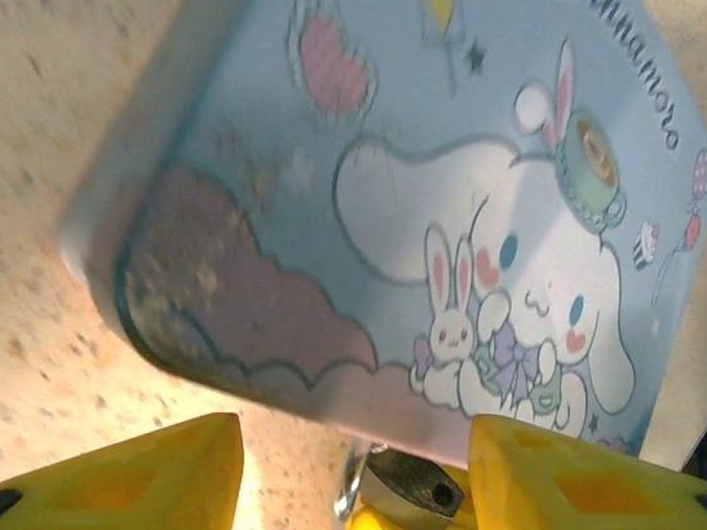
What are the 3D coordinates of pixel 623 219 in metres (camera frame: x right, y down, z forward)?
(0.076, -0.013, 0.141)

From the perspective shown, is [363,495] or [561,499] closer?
[561,499]

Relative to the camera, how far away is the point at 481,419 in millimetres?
88

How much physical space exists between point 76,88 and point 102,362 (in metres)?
0.069

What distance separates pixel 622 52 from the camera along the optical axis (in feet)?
0.426

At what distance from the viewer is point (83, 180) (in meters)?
0.123

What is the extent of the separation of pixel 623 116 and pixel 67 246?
0.148m

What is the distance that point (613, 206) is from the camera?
13.7 cm

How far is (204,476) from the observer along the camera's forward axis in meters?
0.073

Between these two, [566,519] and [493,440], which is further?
[493,440]

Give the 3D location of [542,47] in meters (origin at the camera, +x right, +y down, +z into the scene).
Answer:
(0.042, -0.048, 0.110)

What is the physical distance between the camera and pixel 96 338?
12.9 centimetres

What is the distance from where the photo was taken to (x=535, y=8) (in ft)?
0.352

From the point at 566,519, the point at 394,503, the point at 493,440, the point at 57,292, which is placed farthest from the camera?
the point at 394,503

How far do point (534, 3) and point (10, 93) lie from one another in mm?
119

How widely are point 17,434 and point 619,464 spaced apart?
0.130 meters

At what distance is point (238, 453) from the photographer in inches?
3.64

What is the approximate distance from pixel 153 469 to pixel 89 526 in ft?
0.041

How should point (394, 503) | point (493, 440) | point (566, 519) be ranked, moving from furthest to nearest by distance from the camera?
1. point (394, 503)
2. point (493, 440)
3. point (566, 519)

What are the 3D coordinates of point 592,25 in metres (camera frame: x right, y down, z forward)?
(0.058, -0.058, 0.120)

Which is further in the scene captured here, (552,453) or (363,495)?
(363,495)

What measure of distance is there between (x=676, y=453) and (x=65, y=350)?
0.444 metres

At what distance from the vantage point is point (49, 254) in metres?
0.121
